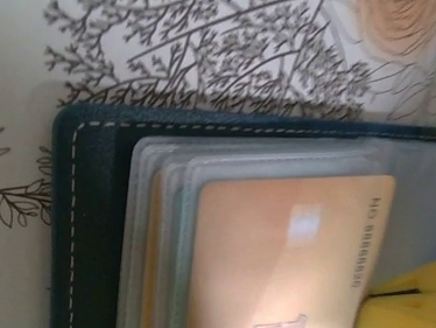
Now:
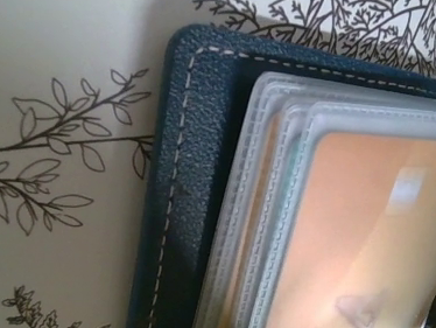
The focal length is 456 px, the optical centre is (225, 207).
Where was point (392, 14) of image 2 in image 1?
[262, 60]
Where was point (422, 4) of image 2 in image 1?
[294, 49]
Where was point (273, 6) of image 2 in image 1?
[131, 62]
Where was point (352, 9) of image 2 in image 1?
[218, 59]
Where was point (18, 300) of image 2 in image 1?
out of view
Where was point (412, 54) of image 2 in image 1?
[289, 95]
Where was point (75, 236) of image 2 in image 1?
out of view
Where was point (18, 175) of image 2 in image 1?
out of view
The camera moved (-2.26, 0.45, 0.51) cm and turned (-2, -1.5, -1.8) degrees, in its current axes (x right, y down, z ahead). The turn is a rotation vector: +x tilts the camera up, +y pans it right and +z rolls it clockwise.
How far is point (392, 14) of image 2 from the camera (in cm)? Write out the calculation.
Match in image 1: (262, 60)
Lens distortion: small
With the camera's turn undone = (262, 60) rotated by (2, 1.5, 1.8) degrees = (279, 43)
Parallax in x = 279 − 392 = -113 px
Pixels from centre = 279 − 225 = 54 px
Depth = (focal length × move right − pixels from centre × move ahead) / parallax = (456 × (-2.26) − 54 × 0.51) / (-113) = (-1030.56 − 27.54) / (-113) = -1058.1 / (-113) = 9.4 cm
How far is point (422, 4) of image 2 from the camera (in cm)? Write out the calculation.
Match in image 1: (294, 49)
Lens distortion: small
With the camera's turn undone = (294, 49) rotated by (2, 1.5, 1.8) degrees = (313, 33)
Parallax in x = 313 − 422 = -109 px
Pixels from centre = 313 − 225 = 88 px
Depth = (focal length × move right − pixels from centre × move ahead) / parallax = (456 × (-2.26) − 88 × 0.51) / (-109) = (-1030.56 − 44.88) / (-109) = -1075.44 / (-109) = 9.9 cm
